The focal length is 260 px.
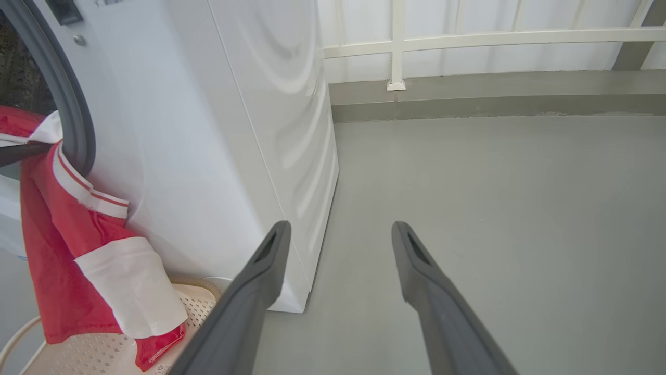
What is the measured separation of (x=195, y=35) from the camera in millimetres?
179

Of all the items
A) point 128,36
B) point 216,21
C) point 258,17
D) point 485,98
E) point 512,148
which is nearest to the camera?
point 128,36

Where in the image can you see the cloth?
(57, 260)

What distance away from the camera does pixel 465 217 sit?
55.6cm

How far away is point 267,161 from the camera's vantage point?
0.289m

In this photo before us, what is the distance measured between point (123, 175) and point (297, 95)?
245 millimetres

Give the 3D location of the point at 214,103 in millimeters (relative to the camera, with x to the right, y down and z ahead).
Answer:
(-94, -67, 201)

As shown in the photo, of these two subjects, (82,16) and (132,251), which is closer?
(82,16)

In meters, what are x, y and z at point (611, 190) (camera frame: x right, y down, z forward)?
(0.631, 0.008, 0.546)

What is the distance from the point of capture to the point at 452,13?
2.769 ft

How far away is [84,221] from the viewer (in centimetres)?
27.7

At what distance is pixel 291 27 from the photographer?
1.138ft

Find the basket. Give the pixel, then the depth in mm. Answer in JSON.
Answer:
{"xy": [93, 354], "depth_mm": 396}

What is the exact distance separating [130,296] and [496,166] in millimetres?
790

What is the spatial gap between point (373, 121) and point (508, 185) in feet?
1.622

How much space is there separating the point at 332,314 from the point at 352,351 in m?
0.067

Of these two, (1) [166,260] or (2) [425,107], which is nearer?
(1) [166,260]

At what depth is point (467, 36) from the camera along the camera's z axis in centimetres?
83.8

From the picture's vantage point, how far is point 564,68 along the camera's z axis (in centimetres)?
94.4
